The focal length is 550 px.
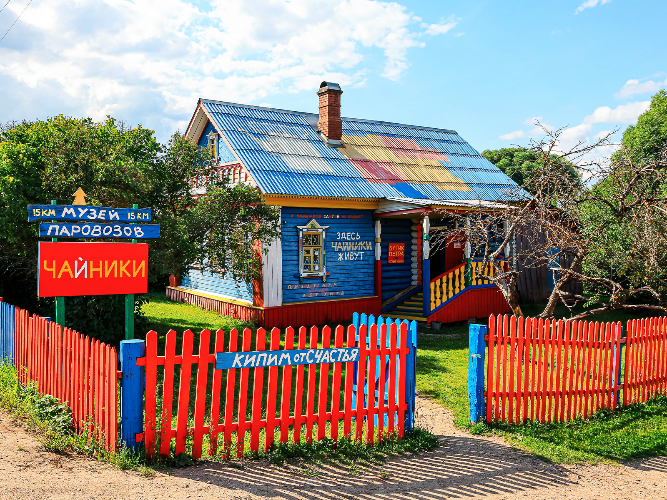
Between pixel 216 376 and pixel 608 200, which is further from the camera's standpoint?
pixel 608 200

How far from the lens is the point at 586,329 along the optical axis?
304 inches

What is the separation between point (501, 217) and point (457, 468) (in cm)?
571

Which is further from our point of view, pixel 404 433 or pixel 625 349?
pixel 625 349

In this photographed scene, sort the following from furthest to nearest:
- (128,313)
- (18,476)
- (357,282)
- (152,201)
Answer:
1. (357,282)
2. (152,201)
3. (128,313)
4. (18,476)

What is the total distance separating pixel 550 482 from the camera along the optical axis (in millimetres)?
5624

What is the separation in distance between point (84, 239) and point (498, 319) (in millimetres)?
6627

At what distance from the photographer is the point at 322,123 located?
1875 centimetres

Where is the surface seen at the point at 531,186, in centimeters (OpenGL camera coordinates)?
(392, 126, -1111)

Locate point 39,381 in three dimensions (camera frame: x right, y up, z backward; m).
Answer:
(-3.68, -1.64, -6.74)

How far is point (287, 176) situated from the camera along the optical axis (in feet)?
49.1

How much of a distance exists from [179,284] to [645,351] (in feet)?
47.1

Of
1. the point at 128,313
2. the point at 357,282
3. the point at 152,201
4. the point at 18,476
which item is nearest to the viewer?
the point at 18,476

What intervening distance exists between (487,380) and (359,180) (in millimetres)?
10227

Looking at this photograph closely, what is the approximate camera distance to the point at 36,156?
999cm

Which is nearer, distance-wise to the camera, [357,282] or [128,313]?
[128,313]

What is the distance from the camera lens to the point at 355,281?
52.2 ft

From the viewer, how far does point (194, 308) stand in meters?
17.1

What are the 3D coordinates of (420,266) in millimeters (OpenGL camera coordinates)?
(2682, -519, -17106)

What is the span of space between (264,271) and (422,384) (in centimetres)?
589

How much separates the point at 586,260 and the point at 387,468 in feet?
32.1

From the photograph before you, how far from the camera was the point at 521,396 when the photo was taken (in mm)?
7150

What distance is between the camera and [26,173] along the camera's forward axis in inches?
380
